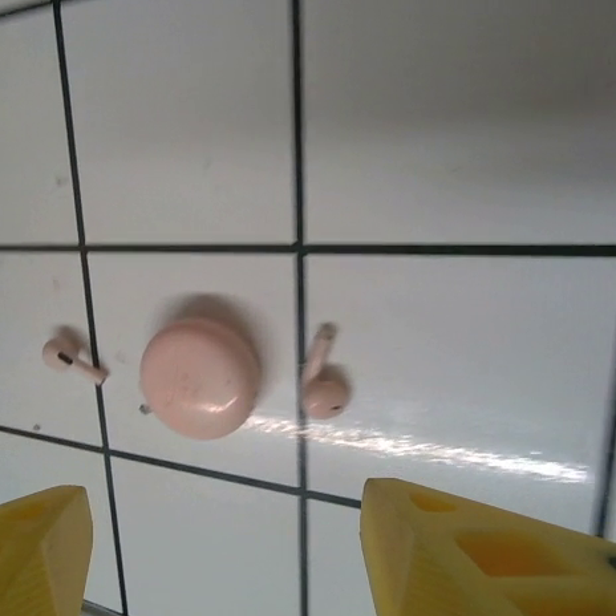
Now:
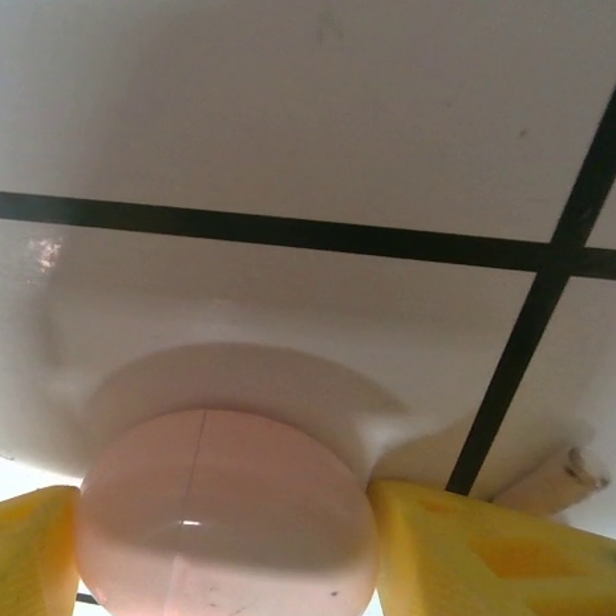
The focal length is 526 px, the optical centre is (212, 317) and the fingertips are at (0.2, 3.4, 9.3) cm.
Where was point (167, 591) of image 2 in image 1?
[170, 380]
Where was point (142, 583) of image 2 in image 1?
[161, 376]
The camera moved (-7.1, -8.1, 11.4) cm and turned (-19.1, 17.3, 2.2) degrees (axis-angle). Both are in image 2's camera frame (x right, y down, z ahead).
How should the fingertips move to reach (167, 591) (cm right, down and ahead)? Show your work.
Same point in image 1: (170, 380)
Lens distortion: small
Without the rotation = (170, 380) rotated by (19.1, -17.3, -2.2) degrees = (-4, 204)
Disparity in y = 204 − 591 = -387 px
Pixels from centre = 204 − 317 = -113 px
Depth = (focal length × move down − pixels from centre × move ahead) / disparity = (526 × (-8.1) − (-113) × 11.4) / (-387) = (-4260.6 − (-1288.2)) / (-387) = -2972.4 / (-387) = 7.7 cm
Right of the camera = (x − centre x) × depth / focal length = (167 − 212) × 7.7 / 526 = -0.7 cm
Down from the camera = (y − centre y) × depth / focal length = (591 − 317) × 7.7 / 526 = 4.0 cm
From the fingertips = (right, down, depth) − fingertips = (-0.7, 4.0, 7.7) − (0.2, 3.4, 9.3) = (-0.9, 0.6, -1.6) cm
If I closed now, would that point be between the fingertips? yes
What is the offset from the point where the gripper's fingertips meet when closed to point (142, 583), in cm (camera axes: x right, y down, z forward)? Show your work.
Same point in image 1: (161, 376)
Lens distortion: small
Without the rotation = (161, 376) rotated by (19.1, -17.3, -2.2) degrees = (-15, 200)
Disparity in y = 200 − 583 = -383 px
Pixels from centre = 200 − 317 = -117 px
Depth = (focal length × move down − pixels from centre × move ahead) / disparity = (526 × (-8.1) − (-117) × 11.4) / (-383) = (-4260.6 − (-1333.8)) / (-383) = -2926.8 / (-383) = 7.6 cm
Right of the camera = (x − centre x) × depth / focal length = (142 − 212) × 7.6 / 526 = -1.0 cm
Down from the camera = (y − centre y) × depth / focal length = (583 − 317) × 7.6 / 526 = 3.8 cm
From the fingertips = (right, down, depth) − fingertips = (-1.0, 3.8, 7.6) − (0.2, 3.4, 9.3) = (-1.2, 0.4, -1.7) cm
If I closed now, would that point be between the fingertips? yes
